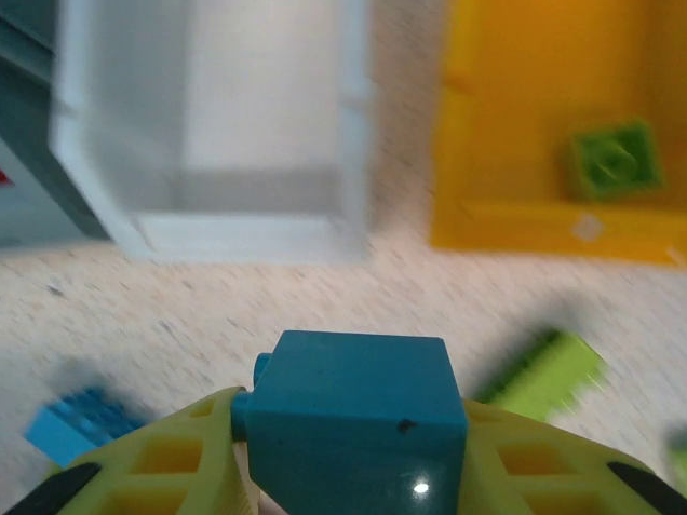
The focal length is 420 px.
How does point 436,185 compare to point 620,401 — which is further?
point 620,401

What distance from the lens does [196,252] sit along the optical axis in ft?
0.65

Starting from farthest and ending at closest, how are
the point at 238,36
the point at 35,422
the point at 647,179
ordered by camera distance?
1. the point at 238,36
2. the point at 35,422
3. the point at 647,179

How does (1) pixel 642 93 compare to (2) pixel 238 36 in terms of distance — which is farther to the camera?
(2) pixel 238 36

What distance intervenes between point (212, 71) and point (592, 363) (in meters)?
0.24

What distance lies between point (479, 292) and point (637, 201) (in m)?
0.08

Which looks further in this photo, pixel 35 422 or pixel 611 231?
pixel 35 422

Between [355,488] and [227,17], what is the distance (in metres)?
0.25

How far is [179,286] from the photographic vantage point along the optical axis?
0.773 ft

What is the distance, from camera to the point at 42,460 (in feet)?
0.79

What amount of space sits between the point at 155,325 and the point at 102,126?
0.11 m

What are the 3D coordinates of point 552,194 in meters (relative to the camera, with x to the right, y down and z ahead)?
(0.106, -0.032, 0.212)

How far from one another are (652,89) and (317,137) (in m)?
0.17

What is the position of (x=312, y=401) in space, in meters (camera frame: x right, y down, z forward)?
(-0.006, 0.026, 0.077)

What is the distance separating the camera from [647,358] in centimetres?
20.4

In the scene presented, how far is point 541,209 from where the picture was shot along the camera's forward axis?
0.17 meters

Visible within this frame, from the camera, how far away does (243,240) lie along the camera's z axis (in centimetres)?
19.2

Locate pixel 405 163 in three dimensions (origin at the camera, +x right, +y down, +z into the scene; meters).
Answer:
(0.033, -0.050, 0.224)

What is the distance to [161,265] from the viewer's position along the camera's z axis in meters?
0.24

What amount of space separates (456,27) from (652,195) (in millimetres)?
123

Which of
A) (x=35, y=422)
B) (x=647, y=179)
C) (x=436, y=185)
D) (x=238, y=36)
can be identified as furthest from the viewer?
(x=238, y=36)

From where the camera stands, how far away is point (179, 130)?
9.00 inches

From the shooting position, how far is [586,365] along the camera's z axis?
17.9cm
